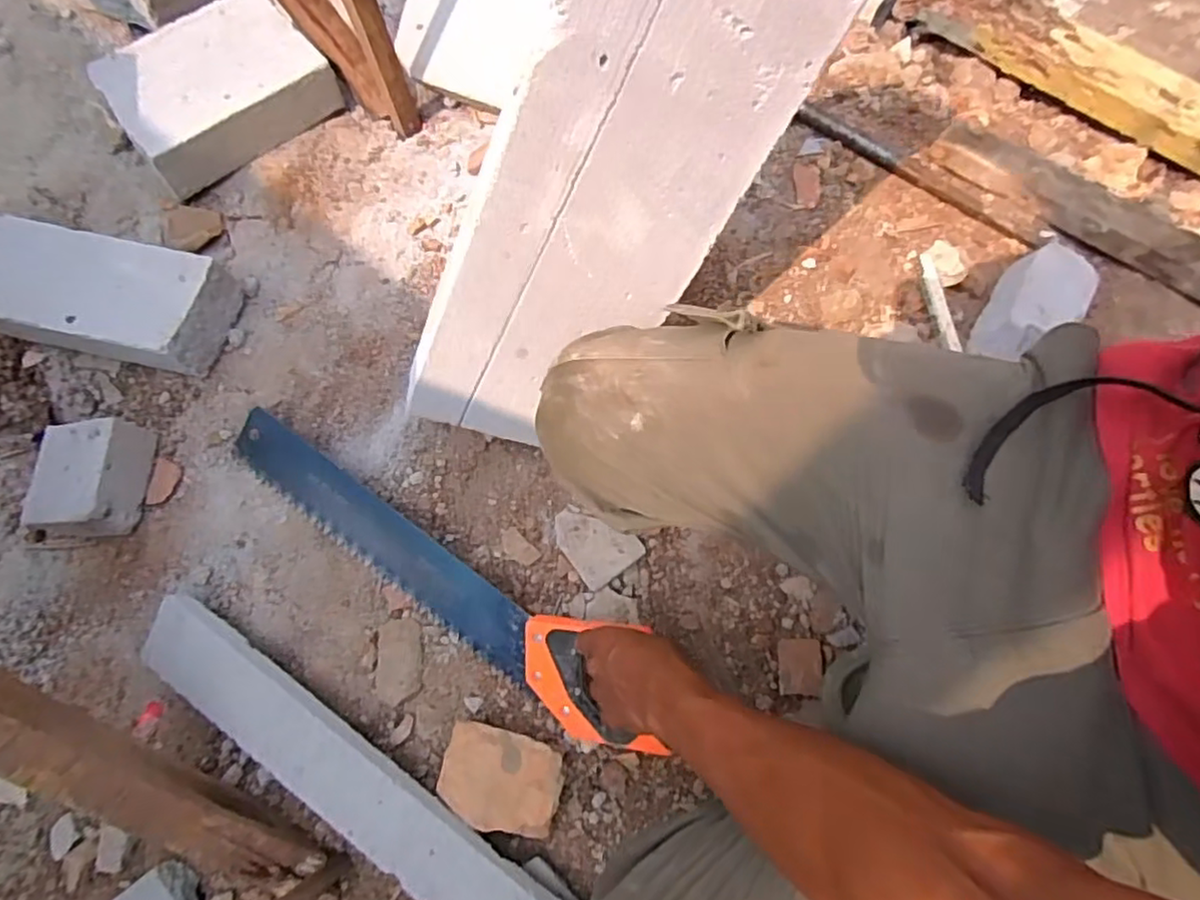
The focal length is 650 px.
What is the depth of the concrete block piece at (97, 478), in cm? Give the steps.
Endpoints: (30, 478), (151, 478)
Actual size ≈ 13.0 cm
Size in pixels = 151 - 30 = 121 px
Depth = focal length · actual size / size in pixels = 650 · 13.0 / 121 = 69.8 cm
